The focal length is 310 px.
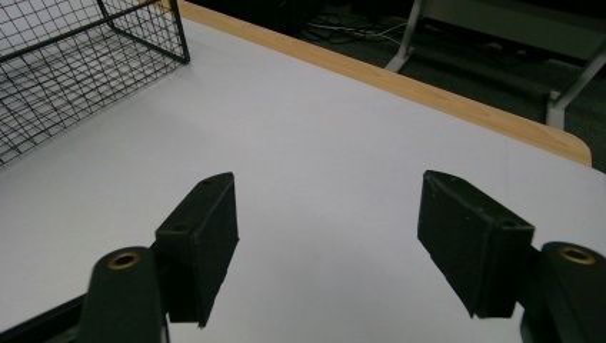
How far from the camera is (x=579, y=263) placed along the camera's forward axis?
6.1 centimetres

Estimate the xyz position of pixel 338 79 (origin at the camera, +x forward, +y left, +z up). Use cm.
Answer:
(36.5, -4.2, 10.8)

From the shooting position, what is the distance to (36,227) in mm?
224

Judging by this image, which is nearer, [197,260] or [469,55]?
[197,260]

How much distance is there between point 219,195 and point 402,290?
17.6 cm

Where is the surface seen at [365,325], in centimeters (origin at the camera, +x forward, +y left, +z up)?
(19.8, -4.0, -9.8)

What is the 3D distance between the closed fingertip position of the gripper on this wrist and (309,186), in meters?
0.152

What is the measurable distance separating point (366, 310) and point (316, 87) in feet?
0.788

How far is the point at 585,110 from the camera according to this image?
4.808 feet

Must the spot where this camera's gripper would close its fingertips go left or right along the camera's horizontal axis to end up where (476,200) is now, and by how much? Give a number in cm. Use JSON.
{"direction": "right", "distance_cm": 3.5}

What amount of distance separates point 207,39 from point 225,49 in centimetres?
3.4

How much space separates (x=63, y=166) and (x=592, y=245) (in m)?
0.439

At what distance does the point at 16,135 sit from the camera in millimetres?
280

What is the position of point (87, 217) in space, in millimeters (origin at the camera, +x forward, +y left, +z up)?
(232, 161, -35)

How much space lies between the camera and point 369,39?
1.797 metres

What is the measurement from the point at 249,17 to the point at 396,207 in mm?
1475

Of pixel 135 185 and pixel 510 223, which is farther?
pixel 135 185

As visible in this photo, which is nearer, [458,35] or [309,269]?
[309,269]

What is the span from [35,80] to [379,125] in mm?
368

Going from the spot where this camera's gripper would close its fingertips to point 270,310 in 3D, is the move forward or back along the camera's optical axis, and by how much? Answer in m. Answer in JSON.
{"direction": "forward", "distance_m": 0.087}

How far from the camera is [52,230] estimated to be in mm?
224

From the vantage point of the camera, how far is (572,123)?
1395 millimetres

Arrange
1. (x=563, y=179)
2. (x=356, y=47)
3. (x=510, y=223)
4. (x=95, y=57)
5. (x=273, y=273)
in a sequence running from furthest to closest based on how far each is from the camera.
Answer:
(x=356, y=47)
(x=95, y=57)
(x=563, y=179)
(x=273, y=273)
(x=510, y=223)

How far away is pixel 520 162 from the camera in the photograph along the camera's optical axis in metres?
0.299

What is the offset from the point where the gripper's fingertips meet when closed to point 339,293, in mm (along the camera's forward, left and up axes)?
(97, -16, -76)

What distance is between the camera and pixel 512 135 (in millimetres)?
353

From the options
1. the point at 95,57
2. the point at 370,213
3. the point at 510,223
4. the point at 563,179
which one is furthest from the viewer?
the point at 95,57
